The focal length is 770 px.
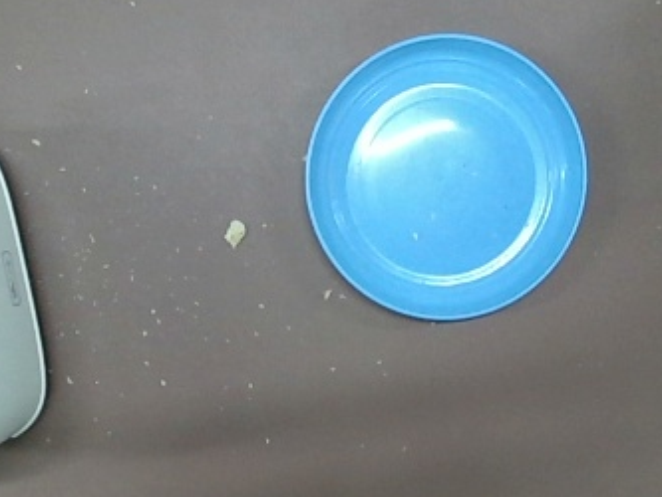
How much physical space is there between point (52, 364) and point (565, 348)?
0.384 meters

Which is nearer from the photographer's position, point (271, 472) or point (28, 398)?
point (28, 398)

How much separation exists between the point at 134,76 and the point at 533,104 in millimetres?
286

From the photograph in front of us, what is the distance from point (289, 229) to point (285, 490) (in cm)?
19.7

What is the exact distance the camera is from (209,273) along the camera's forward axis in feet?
1.865

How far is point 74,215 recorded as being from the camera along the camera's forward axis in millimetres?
565

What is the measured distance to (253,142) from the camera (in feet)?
1.856

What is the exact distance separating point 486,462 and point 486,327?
0.104 meters

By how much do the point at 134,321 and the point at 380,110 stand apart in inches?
9.31

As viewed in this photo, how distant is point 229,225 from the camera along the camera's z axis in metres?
0.567

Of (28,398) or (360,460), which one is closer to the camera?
(28,398)

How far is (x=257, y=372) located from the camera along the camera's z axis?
572 mm

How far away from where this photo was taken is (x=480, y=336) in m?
0.574

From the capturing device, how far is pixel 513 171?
1.833 feet

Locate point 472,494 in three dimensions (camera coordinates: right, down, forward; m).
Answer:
(0.108, 0.188, 0.578)

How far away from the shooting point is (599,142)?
57.1 cm

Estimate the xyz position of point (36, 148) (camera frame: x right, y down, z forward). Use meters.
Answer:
(-0.214, -0.072, 0.563)

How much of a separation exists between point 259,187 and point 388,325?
5.47 inches

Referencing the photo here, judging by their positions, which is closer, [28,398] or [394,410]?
[28,398]

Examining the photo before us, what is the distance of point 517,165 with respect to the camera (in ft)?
1.832

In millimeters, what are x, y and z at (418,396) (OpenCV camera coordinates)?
(66, 112, 575)
